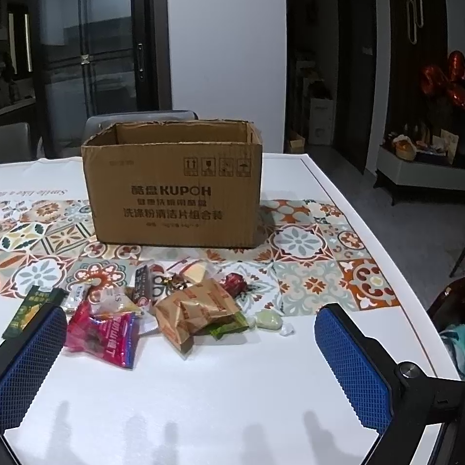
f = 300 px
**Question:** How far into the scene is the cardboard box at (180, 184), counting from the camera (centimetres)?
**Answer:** Its depth is about 37.5 cm.

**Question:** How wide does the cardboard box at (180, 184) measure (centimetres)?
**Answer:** 22.7 cm, roughly.

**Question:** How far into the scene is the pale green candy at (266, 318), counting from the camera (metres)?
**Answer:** 0.293 m or so.

